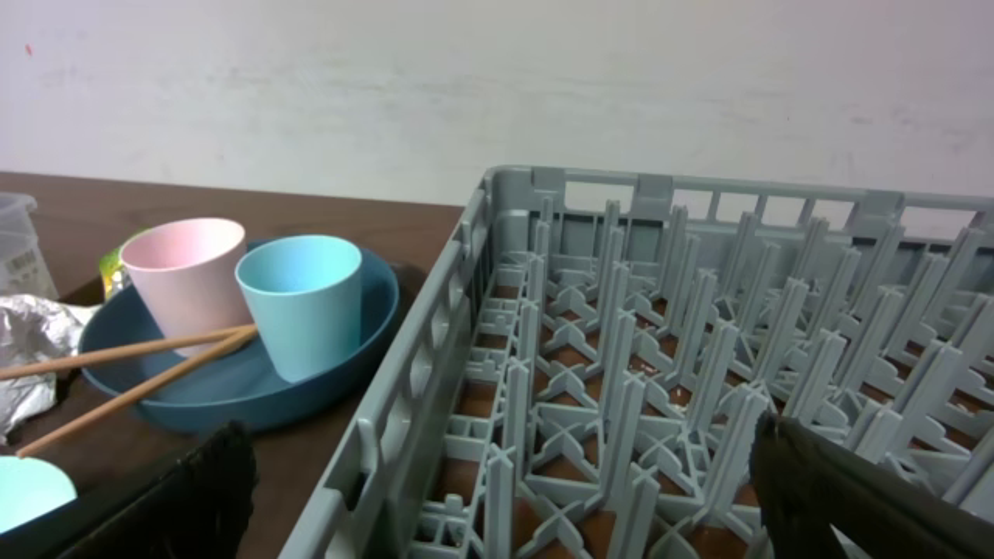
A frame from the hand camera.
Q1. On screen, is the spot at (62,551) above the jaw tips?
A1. no

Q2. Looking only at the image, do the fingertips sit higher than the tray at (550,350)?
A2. no

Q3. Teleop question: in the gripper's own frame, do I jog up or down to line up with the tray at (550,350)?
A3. down

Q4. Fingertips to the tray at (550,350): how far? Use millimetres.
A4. 284 millimetres

